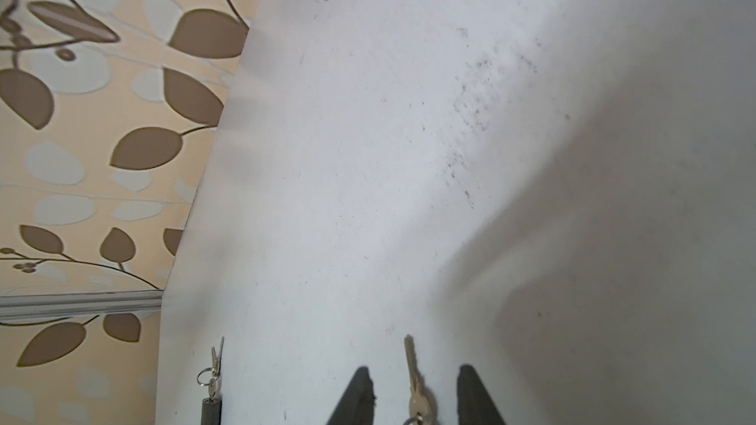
Q1. Suppose a light puff of air blows the key near (418, 407) slightly toward the camera's right. Do the key near (418, 407) and the black padlock end up closer together or further apart?
1: further apart 2: closer together
A1. 1

Q2. If the picture were gradually cropped from its right side, which of the key near (418, 407) or the black padlock would survive longer?
1: the key 2: the black padlock
A2. 2

Q3. To focus on the key near (418, 407) instead of the black padlock, should a photographer set the lens farther or nearer?
1: farther 2: nearer
A3. 2

Q4. Does the key near (418, 407) fail to be farther from the lens than the black padlock?
1: yes 2: no
A4. 1

